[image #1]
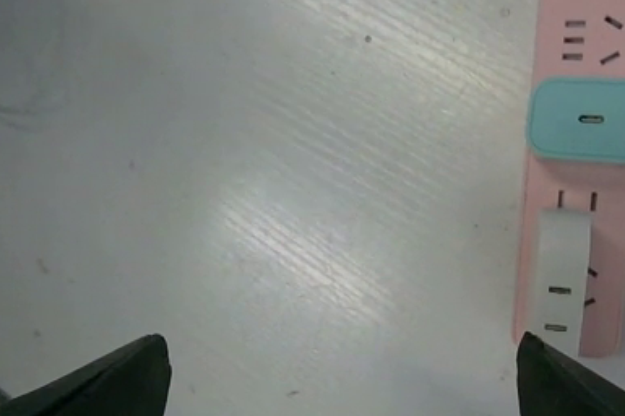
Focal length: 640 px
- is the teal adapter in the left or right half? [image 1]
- right
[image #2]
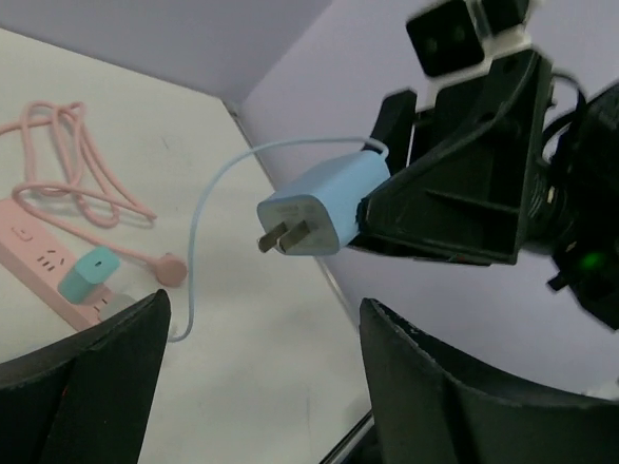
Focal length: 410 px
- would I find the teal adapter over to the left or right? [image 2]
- left
